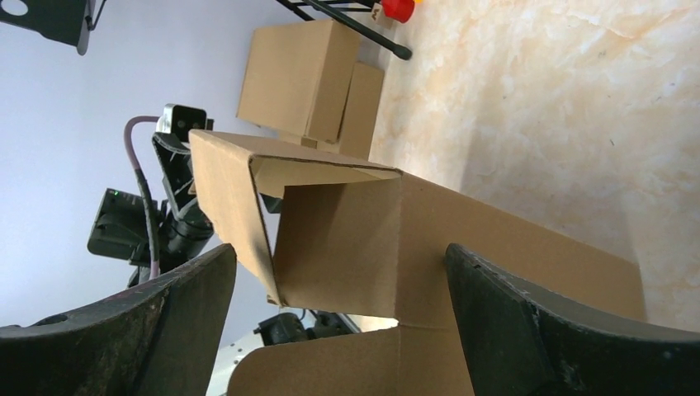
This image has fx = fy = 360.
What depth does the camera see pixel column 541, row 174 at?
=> ~36.2 cm
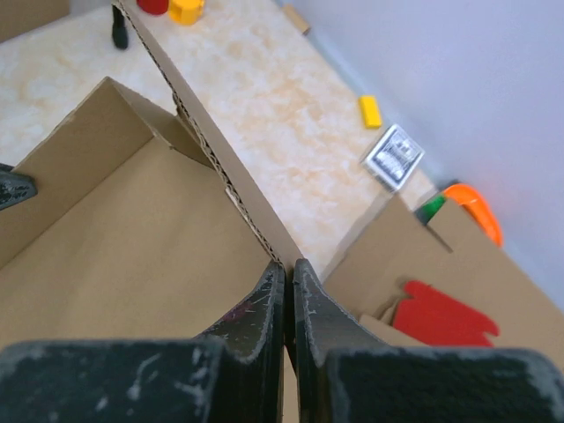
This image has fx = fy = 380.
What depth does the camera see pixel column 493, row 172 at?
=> ~53.6 cm
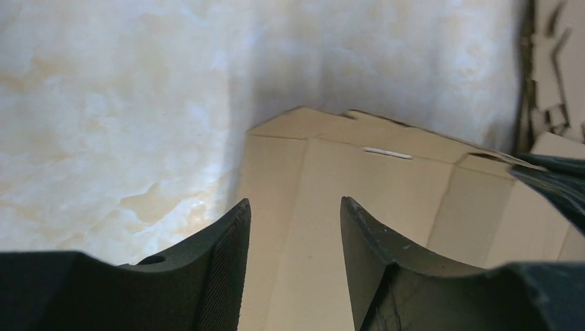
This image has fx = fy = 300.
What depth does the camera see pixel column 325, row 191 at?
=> ~28.0 cm
